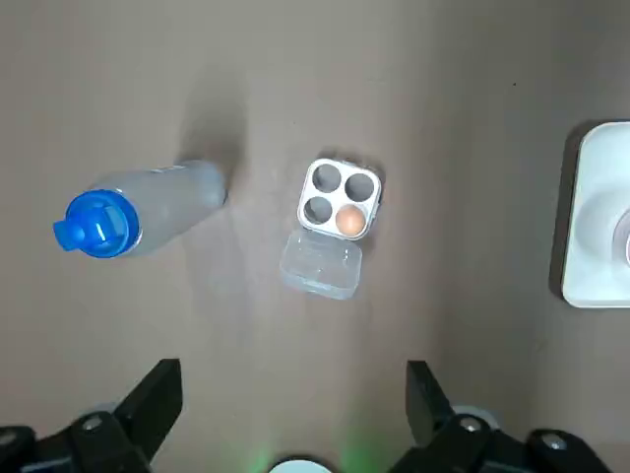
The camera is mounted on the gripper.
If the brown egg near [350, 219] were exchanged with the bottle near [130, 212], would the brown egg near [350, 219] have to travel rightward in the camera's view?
no
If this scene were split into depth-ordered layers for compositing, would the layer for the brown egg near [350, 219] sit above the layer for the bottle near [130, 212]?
no
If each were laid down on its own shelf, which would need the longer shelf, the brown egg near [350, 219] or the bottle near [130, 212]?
the bottle
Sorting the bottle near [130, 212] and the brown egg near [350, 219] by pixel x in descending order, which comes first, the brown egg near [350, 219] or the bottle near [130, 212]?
the brown egg
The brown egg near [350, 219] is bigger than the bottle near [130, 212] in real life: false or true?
false
